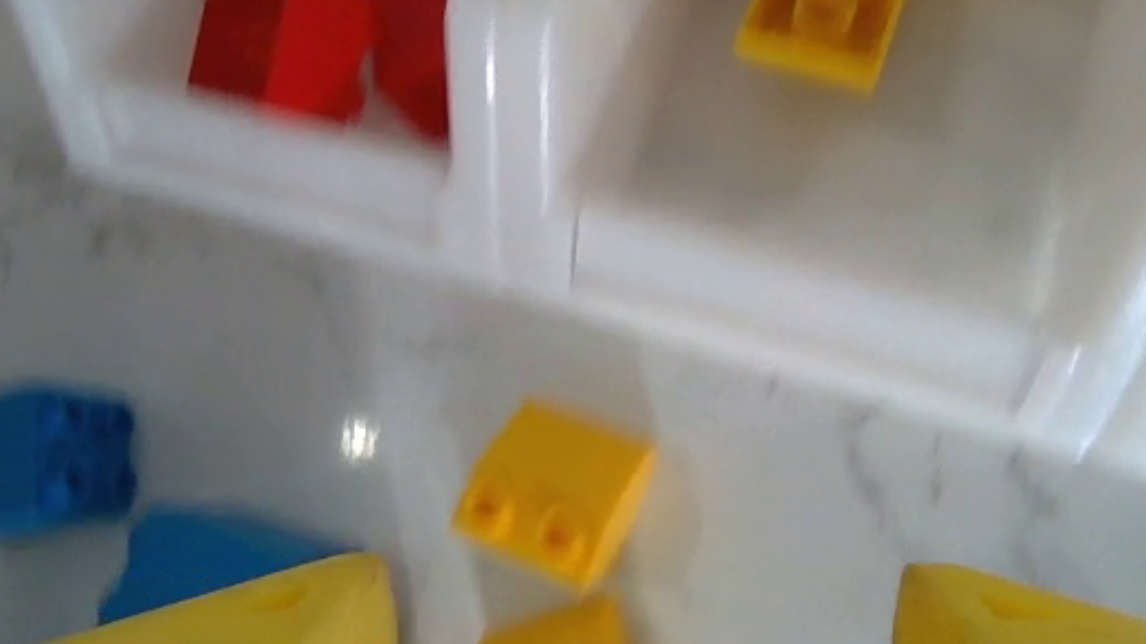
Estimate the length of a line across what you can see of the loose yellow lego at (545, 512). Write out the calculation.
Real span ≈ 3.6 cm
Edges: (521, 566), (589, 417)
Span in the image = √((589 − 521)² + (566 − 417)²) = 164 px
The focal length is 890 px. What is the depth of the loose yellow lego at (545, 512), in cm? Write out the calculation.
Depth = focal length × real span / span in the image = 890 × 3.6 / 164 = 19.5 cm
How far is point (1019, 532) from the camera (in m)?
0.190
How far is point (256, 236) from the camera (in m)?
0.240
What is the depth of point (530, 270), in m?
0.184
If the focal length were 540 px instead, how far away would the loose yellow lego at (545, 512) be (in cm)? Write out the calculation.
Depth = focal length × real span / span in the image = 540 × 3.6 / 164 = 11.9 cm
